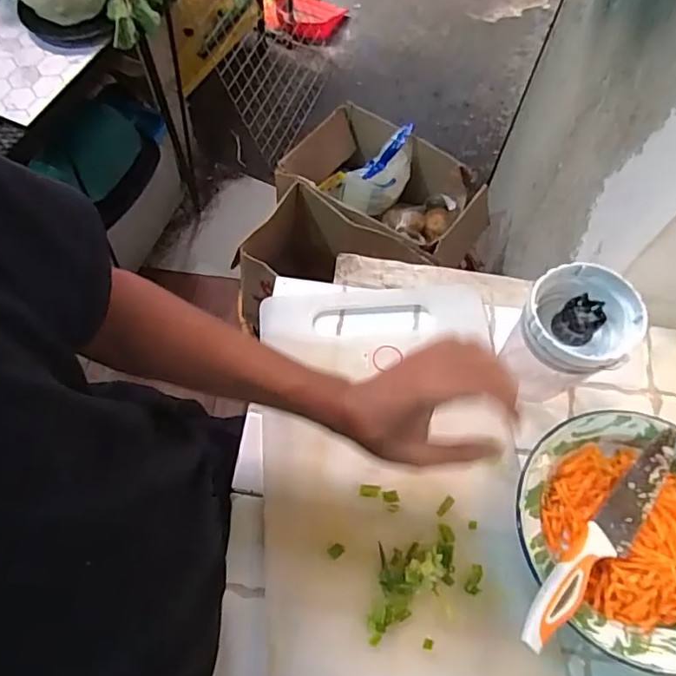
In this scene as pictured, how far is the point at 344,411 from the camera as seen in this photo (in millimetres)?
444

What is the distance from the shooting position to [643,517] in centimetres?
50.1

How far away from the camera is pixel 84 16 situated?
1.014 meters

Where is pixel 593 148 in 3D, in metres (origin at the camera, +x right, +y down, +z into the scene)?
(0.345, -0.258, 0.753)

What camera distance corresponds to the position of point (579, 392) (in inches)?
23.11

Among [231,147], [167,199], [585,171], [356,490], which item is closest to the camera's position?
[356,490]

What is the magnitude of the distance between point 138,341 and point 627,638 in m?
0.474

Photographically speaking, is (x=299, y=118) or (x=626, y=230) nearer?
(x=626, y=230)

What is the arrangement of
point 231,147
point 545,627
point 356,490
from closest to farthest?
point 545,627, point 356,490, point 231,147

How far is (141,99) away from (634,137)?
1.308 meters

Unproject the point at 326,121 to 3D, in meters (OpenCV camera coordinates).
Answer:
(-0.025, -0.438, 1.075)

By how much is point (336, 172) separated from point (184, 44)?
125.6cm

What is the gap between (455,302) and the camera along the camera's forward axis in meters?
0.612

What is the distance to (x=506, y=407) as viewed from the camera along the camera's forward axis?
41.9 centimetres

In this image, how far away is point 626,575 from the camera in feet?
1.589

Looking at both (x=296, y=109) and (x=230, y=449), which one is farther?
(x=296, y=109)

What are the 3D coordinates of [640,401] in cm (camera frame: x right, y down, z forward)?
(31.0, 6.4, 57.9)

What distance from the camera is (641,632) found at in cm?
48.3

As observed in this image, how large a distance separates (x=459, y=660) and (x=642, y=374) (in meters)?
0.339

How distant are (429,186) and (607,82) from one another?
396 mm

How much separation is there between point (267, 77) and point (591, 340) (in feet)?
5.488

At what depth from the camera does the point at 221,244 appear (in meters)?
1.861

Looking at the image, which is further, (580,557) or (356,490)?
(356,490)
